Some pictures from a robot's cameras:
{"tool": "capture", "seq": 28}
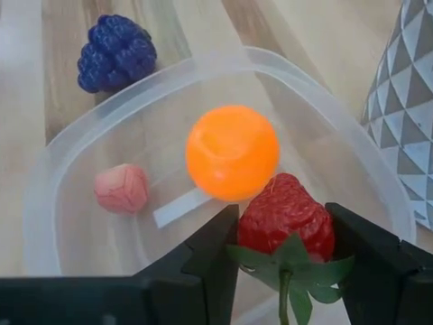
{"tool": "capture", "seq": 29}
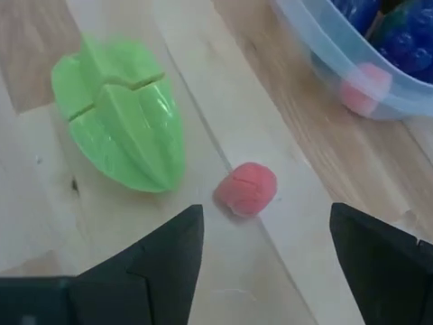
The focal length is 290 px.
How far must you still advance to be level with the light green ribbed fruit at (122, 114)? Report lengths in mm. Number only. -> 28
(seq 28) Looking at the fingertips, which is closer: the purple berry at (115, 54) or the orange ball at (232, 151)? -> orange ball
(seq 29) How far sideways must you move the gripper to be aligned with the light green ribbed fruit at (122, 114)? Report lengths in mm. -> left: 61
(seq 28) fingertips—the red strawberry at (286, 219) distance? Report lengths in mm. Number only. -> 22
